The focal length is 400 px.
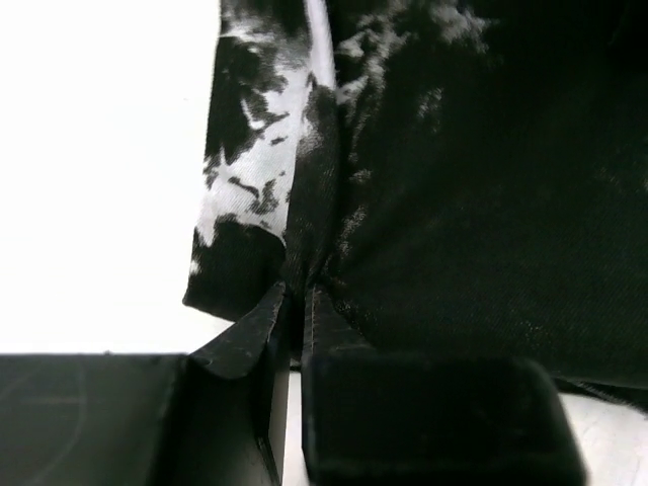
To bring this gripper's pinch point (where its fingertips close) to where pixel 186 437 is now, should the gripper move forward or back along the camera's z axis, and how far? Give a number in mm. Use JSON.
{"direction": "back", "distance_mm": 103}

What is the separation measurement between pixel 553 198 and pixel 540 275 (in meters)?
0.032

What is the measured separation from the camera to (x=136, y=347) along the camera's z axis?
9.39 inches

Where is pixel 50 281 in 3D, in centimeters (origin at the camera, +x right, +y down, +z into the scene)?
(-17.5, 2.3, 25.9)

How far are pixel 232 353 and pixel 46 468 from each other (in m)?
0.052

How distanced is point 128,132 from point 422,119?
17.4 centimetres

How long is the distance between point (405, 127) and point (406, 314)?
7.7cm

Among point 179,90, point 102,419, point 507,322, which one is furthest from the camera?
point 179,90

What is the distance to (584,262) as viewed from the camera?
0.155 meters

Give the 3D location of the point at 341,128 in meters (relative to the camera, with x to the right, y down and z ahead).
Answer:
(0.010, -0.049, 0.164)

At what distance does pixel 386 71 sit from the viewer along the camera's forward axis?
16.8cm

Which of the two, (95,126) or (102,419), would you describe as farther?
(95,126)

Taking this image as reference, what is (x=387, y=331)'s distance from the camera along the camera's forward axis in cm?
15.3

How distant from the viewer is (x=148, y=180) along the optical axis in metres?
0.234

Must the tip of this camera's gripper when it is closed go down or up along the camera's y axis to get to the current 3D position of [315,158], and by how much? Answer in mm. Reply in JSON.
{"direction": "up", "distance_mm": 52}

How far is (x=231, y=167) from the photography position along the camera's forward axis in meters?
0.172

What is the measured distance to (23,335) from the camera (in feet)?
0.874

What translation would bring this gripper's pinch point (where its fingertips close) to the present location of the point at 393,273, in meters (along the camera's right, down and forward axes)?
(0.036, -0.006, 0.009)

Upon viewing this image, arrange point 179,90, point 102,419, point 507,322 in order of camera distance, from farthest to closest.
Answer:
point 179,90, point 507,322, point 102,419

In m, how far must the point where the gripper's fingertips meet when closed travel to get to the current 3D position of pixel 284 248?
0.020

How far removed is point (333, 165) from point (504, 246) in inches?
3.03

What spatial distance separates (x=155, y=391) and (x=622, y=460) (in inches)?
8.02

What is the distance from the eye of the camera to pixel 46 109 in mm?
257

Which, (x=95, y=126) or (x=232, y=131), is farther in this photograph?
(x=95, y=126)

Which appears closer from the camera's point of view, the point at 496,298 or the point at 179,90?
the point at 496,298

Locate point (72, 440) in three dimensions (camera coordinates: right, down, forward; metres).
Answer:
(-0.019, 0.015, 0.030)

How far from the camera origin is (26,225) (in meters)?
0.264
